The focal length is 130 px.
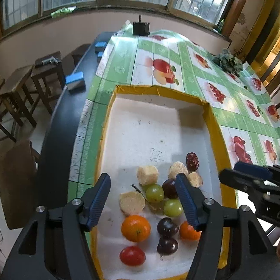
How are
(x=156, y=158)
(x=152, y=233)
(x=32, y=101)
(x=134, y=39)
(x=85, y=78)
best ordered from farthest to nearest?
(x=32, y=101) → (x=134, y=39) → (x=85, y=78) → (x=156, y=158) → (x=152, y=233)

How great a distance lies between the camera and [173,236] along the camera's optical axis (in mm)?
148

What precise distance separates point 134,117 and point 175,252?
22.9 cm

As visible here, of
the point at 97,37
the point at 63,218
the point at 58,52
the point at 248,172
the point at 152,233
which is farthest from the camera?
the point at 58,52

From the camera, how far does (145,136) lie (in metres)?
0.21

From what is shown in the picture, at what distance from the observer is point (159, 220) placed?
0.16 meters

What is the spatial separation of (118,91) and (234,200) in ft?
0.85

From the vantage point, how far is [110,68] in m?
0.25

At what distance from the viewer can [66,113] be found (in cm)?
21.6

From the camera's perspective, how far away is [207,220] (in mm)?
59

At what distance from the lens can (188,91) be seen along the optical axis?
31.1 centimetres

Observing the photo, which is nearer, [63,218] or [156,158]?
[63,218]

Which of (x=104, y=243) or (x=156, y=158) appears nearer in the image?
(x=104, y=243)

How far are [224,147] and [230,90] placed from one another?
0.34m

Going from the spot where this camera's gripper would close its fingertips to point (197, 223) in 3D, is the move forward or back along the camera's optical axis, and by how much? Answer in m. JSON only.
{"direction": "back", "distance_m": 0.070}

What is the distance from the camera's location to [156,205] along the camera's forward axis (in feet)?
0.55

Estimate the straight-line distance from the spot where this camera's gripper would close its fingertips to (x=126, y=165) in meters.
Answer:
0.06

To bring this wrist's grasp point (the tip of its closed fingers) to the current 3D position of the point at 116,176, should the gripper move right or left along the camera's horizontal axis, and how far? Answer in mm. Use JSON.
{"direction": "left", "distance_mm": 36}

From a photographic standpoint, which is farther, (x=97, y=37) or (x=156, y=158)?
(x=97, y=37)

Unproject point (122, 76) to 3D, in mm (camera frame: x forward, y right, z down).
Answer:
(252, -37, -131)

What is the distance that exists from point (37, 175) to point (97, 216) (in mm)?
156

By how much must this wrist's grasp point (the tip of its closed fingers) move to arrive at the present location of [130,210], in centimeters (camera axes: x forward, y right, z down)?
(1.7, -1.4, 5.0)

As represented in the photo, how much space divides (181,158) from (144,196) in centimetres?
8.8

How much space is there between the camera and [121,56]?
27.0cm

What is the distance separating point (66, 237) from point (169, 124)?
0.22m

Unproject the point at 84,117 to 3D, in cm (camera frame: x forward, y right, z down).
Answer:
(19.8, -8.9, -3.6)

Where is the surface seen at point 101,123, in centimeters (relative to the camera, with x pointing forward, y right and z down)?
(20.6, -6.3, -2.6)
